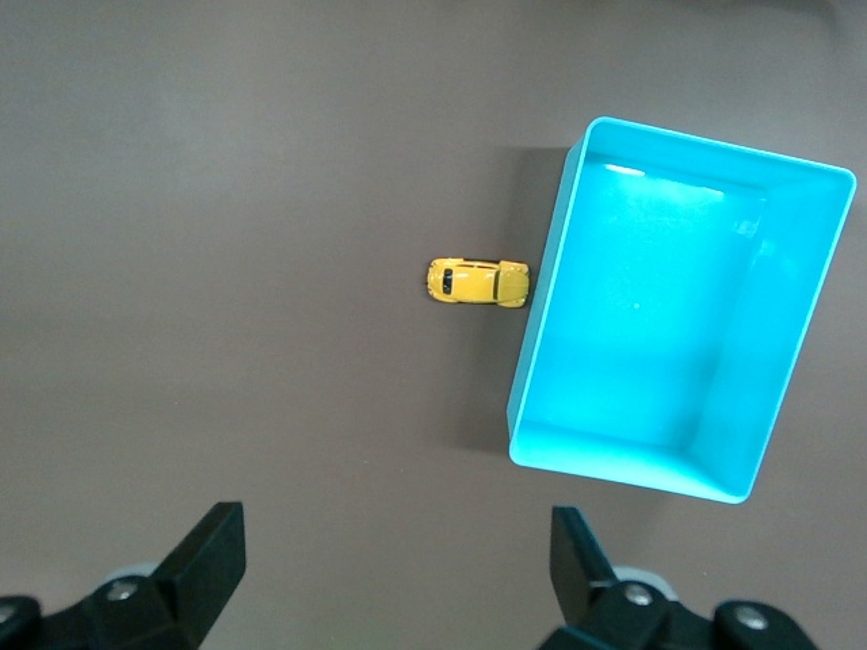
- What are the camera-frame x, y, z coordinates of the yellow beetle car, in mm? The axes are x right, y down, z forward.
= [19, -50, 534]
